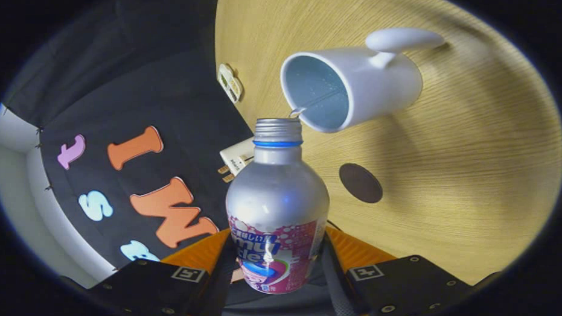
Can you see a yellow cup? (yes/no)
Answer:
no
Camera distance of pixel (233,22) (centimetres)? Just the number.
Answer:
33.8
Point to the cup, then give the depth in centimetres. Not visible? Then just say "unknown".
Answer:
(352,85), 10.6 cm
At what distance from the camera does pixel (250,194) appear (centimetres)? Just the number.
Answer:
9.6
